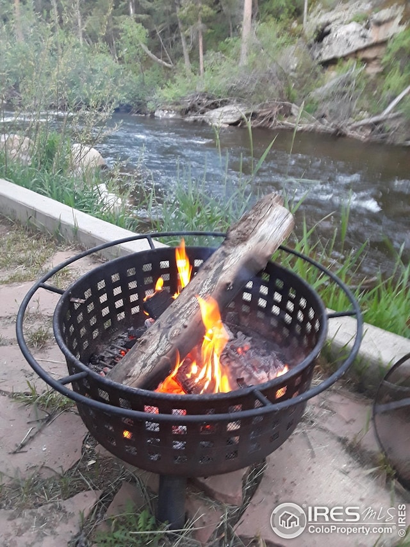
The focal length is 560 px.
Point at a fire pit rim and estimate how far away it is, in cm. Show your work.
Pixel: (185, 418)
Opposite edges: (18, 341), (357, 351)
Apparent span = √((357 − 18)² + (351 − 341)²) = 339 px
True span ≈ 67.9 cm
Depth = focal length × true span / apparent span = 560 × 67.9 / 339 = 112.2 cm
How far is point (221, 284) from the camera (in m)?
1.43
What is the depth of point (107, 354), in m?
1.58
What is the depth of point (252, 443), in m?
1.18
